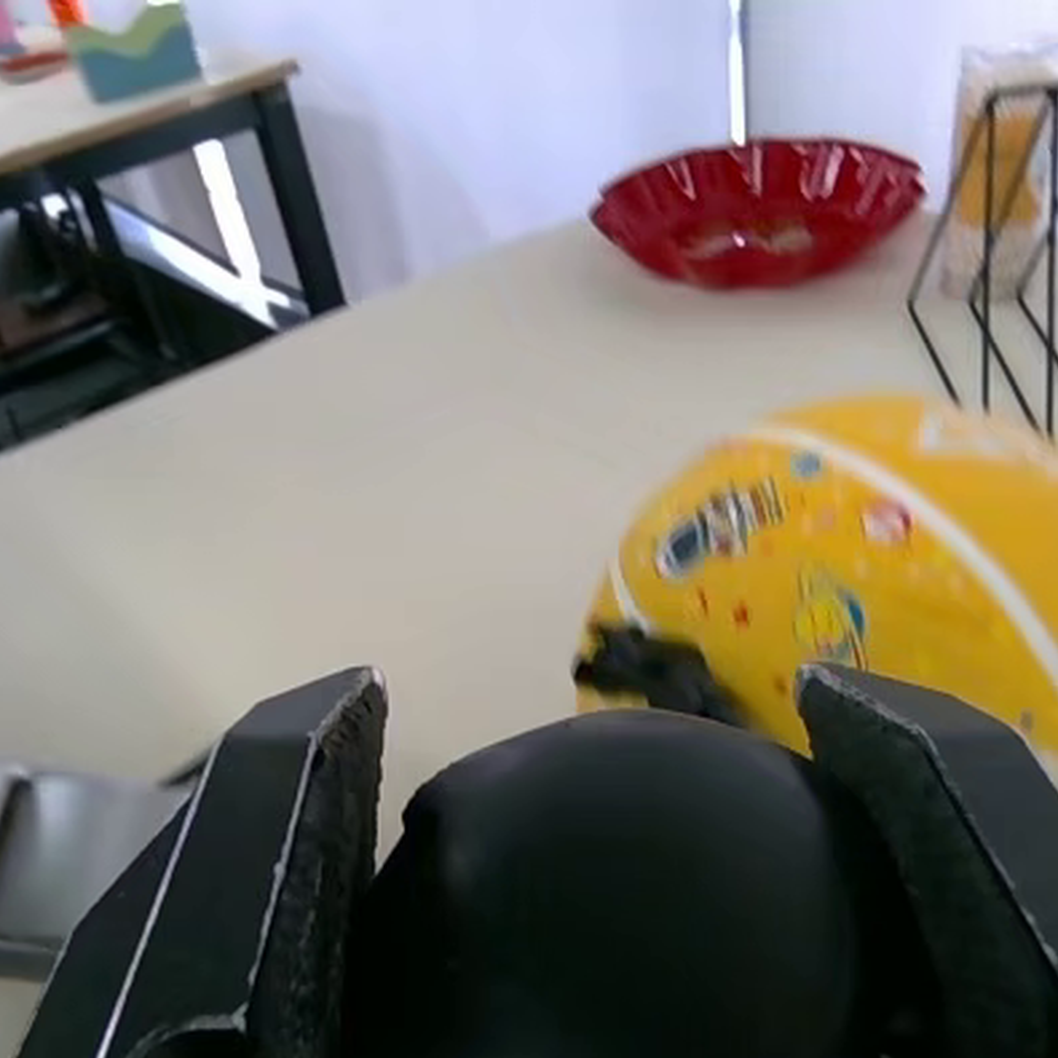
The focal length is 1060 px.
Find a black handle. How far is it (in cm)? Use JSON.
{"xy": [617, 1032], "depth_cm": 6.7}
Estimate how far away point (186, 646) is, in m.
0.539
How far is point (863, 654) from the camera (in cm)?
24.7
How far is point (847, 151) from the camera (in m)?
0.802
